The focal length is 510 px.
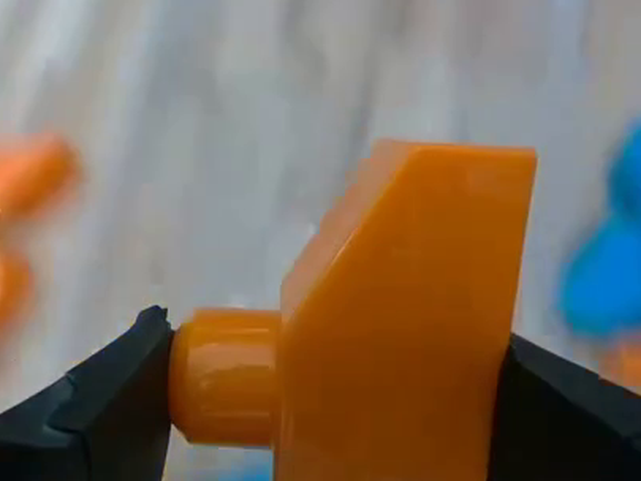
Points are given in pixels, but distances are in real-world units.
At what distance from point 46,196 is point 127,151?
0.073 m

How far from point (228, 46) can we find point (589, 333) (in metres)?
0.321

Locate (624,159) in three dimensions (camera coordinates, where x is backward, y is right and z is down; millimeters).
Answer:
(-325, 182, -49)

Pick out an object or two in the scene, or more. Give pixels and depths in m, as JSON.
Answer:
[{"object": "orange block", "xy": [398, 320], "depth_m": 0.087}]

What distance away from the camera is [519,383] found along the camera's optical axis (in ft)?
0.270

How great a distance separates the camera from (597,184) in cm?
34.0

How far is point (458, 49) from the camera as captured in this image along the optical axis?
37.9 centimetres

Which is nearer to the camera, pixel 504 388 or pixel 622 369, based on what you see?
pixel 504 388

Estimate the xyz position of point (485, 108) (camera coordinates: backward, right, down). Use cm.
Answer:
(-36.4, 11.2, -9.1)

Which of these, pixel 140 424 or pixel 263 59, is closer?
pixel 140 424

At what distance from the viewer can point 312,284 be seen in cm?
8.7

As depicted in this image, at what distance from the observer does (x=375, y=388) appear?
8.9cm

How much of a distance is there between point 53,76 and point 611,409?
0.466 m

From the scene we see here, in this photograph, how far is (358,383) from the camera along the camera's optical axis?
89 millimetres

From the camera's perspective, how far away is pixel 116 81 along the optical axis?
0.407 metres

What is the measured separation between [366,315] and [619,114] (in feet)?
1.107

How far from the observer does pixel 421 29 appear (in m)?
0.388
